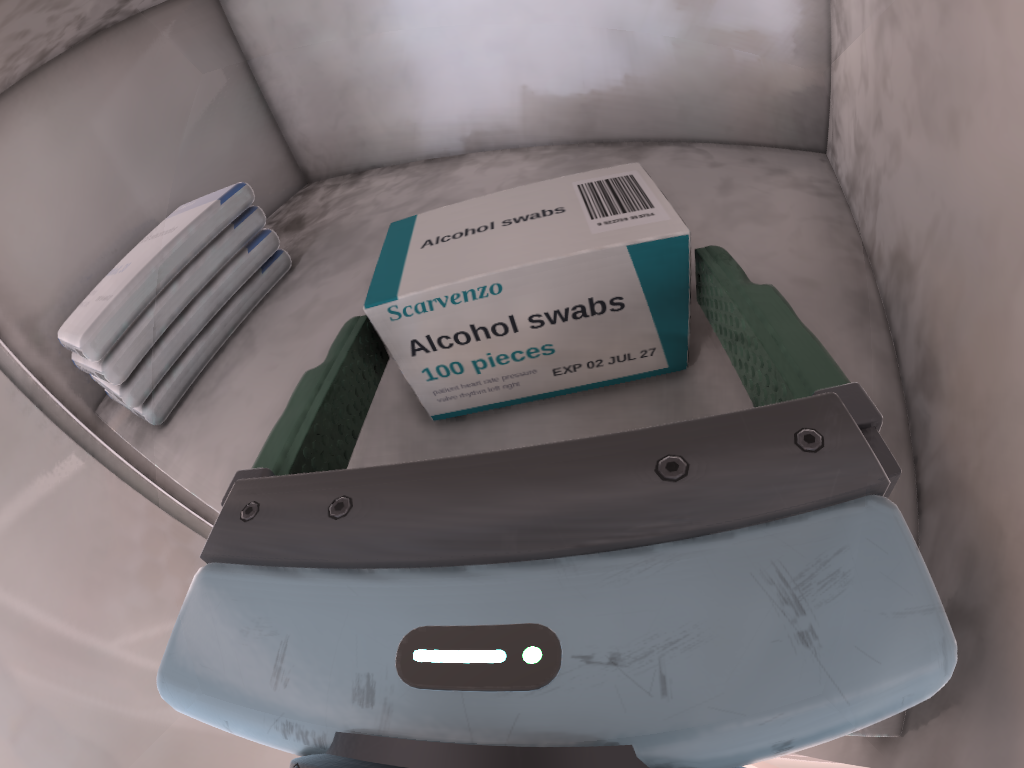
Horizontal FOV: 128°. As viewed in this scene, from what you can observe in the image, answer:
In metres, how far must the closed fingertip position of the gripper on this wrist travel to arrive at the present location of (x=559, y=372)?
0.026

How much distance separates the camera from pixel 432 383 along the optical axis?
6.29 inches

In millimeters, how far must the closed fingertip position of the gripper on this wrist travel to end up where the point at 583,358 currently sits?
26

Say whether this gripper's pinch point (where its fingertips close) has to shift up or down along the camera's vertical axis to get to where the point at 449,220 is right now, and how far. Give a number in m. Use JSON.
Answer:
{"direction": "up", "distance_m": 0.032}

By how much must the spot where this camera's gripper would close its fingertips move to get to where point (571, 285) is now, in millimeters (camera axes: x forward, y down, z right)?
(-19, -2, 11)

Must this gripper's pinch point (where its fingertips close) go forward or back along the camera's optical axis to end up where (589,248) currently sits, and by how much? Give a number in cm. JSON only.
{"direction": "back", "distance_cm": 2.7}

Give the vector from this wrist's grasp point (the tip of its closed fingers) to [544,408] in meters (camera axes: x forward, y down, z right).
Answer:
(0.017, 0.036, 0.006)

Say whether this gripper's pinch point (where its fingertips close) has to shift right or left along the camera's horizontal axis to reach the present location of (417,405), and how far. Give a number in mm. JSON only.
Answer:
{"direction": "left", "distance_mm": 45}

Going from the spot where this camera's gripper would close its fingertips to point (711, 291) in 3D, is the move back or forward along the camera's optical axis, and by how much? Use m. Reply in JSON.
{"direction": "back", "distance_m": 0.027}

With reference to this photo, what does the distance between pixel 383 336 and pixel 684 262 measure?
0.314ft

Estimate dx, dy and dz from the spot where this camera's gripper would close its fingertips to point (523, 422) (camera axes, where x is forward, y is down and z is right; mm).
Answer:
(16, 41, -2)

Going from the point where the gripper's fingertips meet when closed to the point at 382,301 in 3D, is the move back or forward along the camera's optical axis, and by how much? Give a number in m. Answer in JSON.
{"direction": "back", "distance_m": 0.018}

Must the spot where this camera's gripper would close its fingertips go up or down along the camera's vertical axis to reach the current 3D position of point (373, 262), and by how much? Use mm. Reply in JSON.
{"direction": "up", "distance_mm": 51}

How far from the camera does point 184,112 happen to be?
304 mm

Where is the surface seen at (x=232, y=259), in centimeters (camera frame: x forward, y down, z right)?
(26.4, -8.5, -19.0)

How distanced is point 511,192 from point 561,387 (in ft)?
0.243

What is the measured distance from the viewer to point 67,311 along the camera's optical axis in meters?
0.249

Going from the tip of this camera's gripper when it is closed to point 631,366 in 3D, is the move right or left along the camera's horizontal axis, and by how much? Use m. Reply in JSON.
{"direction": "right", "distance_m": 0.036}

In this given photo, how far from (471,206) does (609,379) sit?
8.1 centimetres

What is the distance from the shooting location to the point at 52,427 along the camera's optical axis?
0.205 metres
